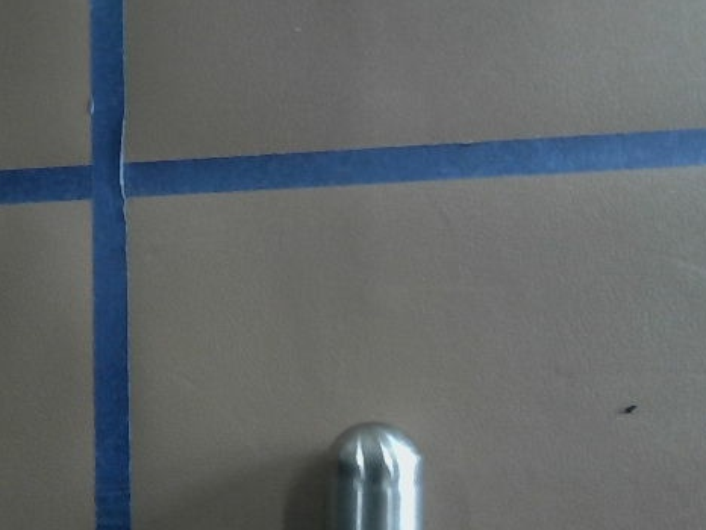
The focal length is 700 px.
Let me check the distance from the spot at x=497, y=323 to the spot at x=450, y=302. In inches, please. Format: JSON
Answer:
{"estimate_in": 0.5}
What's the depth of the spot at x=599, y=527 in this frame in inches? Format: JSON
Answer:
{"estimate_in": 7.0}
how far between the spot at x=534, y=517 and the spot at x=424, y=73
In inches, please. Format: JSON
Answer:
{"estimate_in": 4.7}
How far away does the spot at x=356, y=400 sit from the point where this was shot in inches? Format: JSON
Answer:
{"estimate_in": 7.3}
